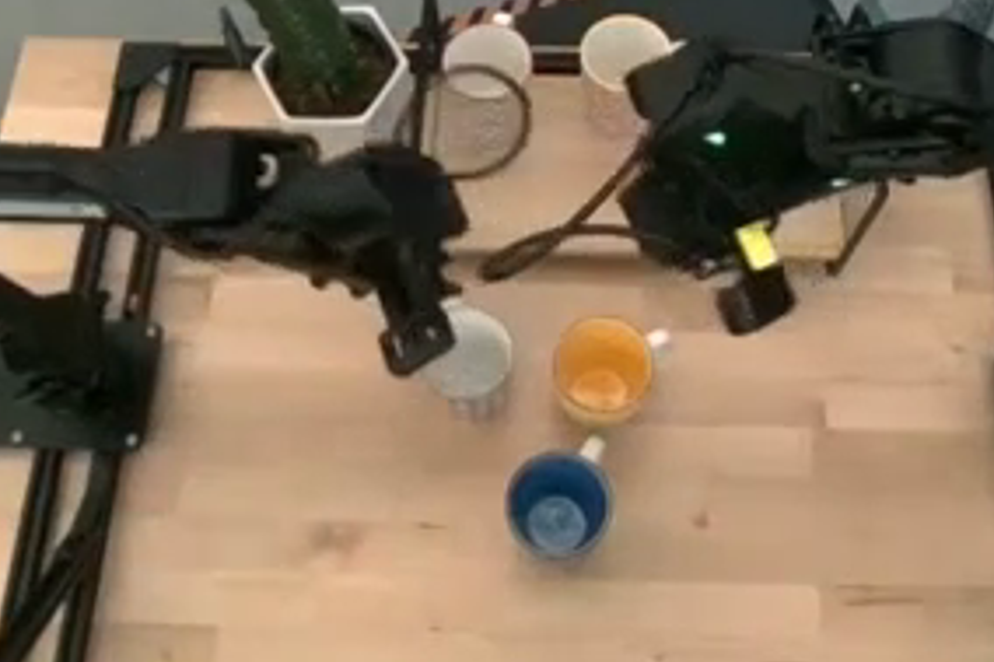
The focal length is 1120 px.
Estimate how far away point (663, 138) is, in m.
0.704
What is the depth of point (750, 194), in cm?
65.7
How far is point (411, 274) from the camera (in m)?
0.820
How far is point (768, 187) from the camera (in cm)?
64.7
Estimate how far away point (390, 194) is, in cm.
69.6
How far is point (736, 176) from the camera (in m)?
0.661
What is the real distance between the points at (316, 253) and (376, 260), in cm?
5.4
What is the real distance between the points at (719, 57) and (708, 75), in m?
0.011
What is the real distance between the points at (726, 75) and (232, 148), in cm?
31.8
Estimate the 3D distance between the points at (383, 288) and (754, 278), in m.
0.282
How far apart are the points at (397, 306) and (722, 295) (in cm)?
24.7
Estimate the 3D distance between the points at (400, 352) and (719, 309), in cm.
23.3
